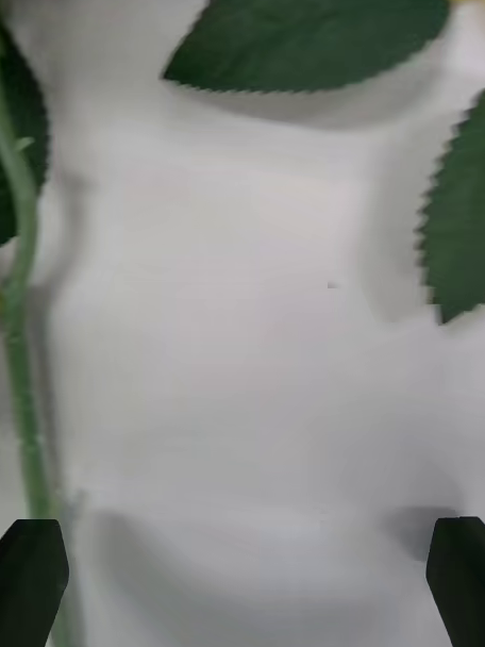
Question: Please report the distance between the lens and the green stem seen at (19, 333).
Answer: 10.8 cm.

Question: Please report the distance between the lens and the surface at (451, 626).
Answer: 8.6 cm.

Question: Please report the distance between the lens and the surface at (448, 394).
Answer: 9.6 cm.

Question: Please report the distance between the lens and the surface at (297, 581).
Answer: 11.1 cm.

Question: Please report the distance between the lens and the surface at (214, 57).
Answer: 8.9 cm.

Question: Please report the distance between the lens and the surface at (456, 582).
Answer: 8.4 cm.

